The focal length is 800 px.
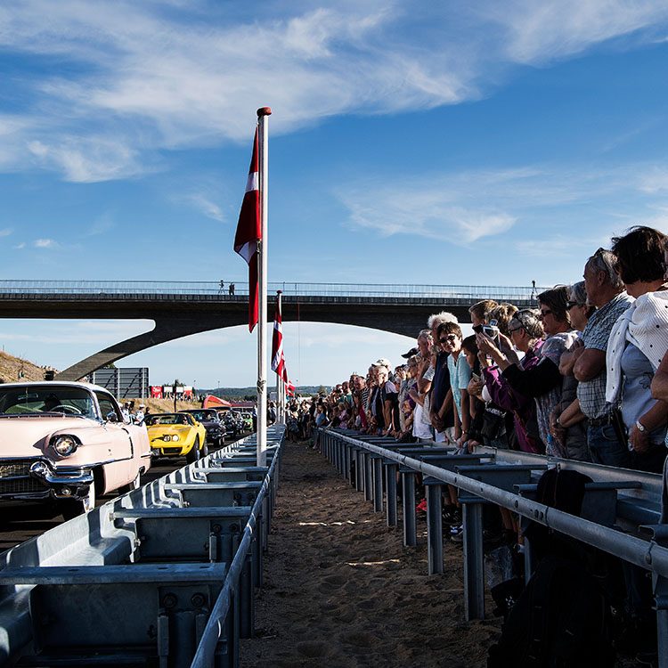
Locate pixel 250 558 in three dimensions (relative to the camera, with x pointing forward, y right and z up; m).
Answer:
(4.59, -0.48, -1.29)

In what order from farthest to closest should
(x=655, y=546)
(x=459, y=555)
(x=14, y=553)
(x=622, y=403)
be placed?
1. (x=459, y=555)
2. (x=622, y=403)
3. (x=14, y=553)
4. (x=655, y=546)

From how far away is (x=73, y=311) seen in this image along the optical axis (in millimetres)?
58531

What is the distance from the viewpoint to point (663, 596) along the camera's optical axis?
2537mm

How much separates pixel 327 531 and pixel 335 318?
5274 centimetres

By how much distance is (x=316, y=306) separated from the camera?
60500 millimetres

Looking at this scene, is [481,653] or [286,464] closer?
[481,653]

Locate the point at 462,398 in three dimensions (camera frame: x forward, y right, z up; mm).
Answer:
(7938, 1281, -643)

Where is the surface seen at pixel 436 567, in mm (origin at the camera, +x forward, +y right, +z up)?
(6293, 812, -1845)

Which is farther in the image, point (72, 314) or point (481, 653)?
point (72, 314)

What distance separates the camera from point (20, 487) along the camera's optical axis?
28.6 ft

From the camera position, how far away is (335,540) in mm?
8508

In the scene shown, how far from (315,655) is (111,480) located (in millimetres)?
6076

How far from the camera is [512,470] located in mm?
4930

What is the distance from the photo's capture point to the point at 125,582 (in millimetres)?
2779

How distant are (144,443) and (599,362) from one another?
31.2 feet

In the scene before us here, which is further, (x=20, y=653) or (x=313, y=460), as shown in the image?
(x=313, y=460)

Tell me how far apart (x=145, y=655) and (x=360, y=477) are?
10608 mm

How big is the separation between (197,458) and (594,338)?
17.0m

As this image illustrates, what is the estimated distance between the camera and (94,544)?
3764 millimetres

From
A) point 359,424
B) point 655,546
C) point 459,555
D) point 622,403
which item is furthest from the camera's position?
point 359,424

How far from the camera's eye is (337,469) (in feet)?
61.8

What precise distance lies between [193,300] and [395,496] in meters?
50.7
